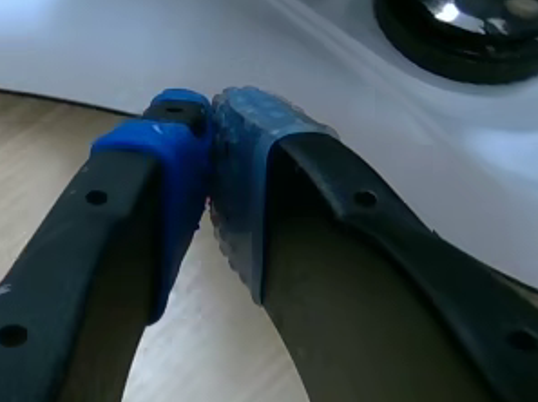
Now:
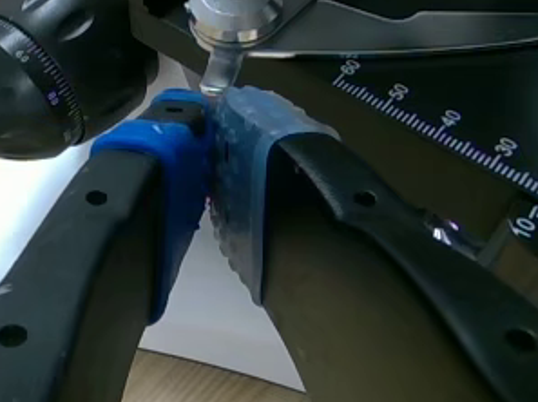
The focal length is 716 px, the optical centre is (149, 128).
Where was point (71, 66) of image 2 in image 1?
out of view
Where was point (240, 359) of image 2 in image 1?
hidden
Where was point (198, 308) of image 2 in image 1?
[216, 69]
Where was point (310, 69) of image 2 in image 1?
out of view
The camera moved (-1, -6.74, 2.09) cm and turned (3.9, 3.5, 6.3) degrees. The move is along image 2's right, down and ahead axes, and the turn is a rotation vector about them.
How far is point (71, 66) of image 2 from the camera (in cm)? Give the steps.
Match in image 1: out of view, so can't triangulate
Estimated depth ≈ 20.0 cm
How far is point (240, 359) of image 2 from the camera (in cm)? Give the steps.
Match in image 1: hidden, so can't triangulate
Estimated depth ≈ 25.6 cm
